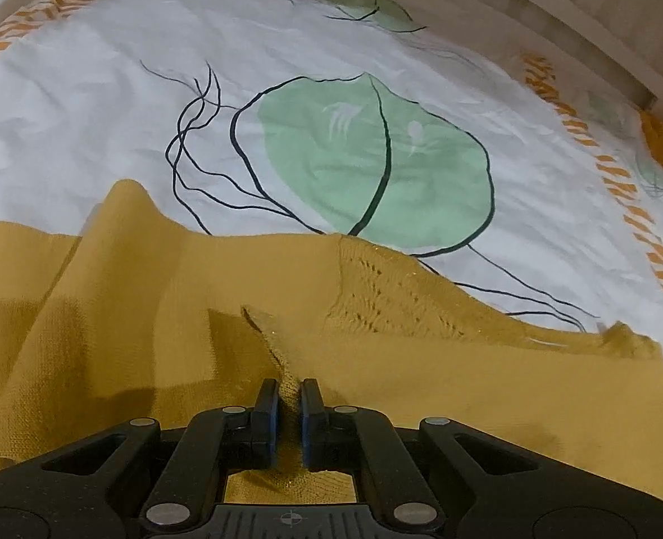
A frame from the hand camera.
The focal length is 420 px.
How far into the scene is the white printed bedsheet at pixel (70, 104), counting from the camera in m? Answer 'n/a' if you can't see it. 0.251 m.
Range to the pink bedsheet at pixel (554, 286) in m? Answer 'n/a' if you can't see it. n/a
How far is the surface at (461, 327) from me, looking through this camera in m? 0.226 m.
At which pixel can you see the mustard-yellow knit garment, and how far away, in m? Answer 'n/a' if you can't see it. (81, 313), 0.129 m
